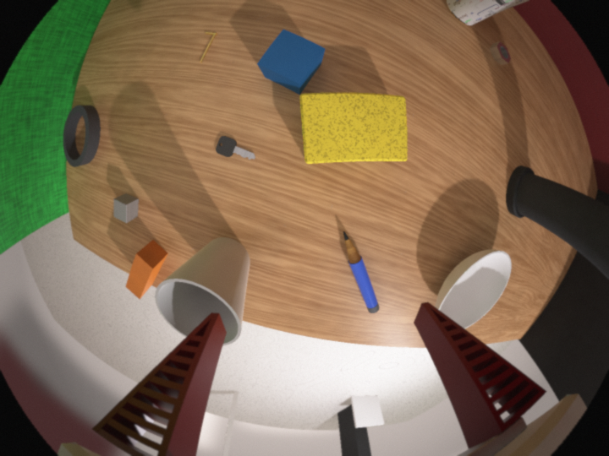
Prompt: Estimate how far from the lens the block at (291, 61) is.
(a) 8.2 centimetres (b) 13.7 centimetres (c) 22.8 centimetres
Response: (b)

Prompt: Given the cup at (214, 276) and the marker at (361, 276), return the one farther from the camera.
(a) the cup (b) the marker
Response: (b)

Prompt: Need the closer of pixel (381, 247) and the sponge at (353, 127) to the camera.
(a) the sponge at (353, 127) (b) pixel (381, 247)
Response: (a)

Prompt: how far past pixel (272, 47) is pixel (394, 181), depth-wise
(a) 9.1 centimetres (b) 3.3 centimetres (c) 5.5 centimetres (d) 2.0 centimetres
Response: (a)

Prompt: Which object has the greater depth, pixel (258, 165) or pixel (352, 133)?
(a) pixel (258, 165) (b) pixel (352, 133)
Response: (a)

